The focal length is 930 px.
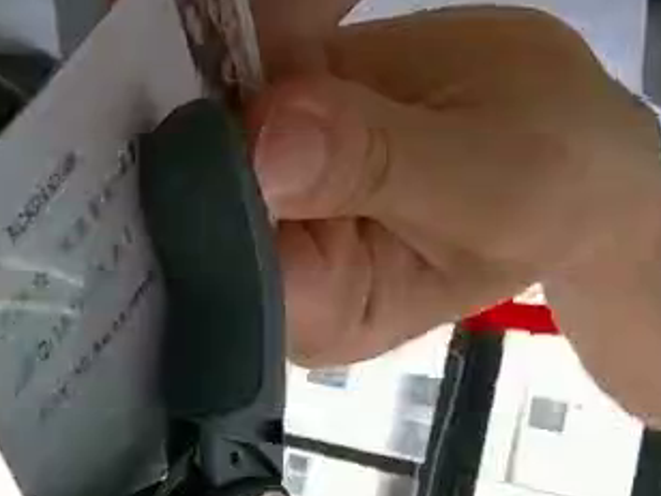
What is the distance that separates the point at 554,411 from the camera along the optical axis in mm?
3176

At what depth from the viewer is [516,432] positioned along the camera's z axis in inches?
125.36

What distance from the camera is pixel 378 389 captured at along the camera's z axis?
339.6 cm

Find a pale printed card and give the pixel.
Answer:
(46, 286)

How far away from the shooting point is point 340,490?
3.317 meters

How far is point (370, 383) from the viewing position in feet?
11.186

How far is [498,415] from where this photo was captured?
3215 millimetres

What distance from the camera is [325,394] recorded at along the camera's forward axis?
3.444m
